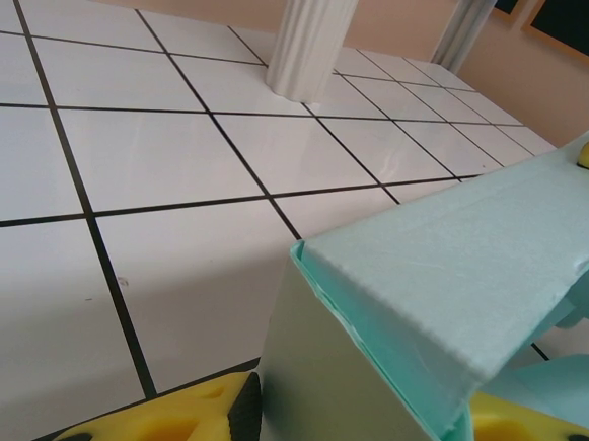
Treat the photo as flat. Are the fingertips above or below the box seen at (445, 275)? below
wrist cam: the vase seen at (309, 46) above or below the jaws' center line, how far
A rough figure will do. 3 in up
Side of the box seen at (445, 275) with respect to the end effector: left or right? right
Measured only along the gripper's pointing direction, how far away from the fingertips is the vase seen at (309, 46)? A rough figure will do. 12 in
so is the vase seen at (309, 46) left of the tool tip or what yep
